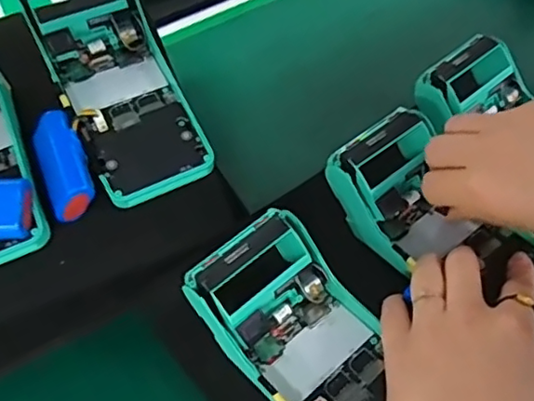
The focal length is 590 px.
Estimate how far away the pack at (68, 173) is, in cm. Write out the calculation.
Edges: (47, 111), (80, 218)
True span ≈ 7.2 cm
Apparent span = √((80 - 47)² + (218 - 111)²) = 112 px
Distance from the camera = focal length × true span / apparent span = 590 × 7.2 / 112 = 37.9 cm
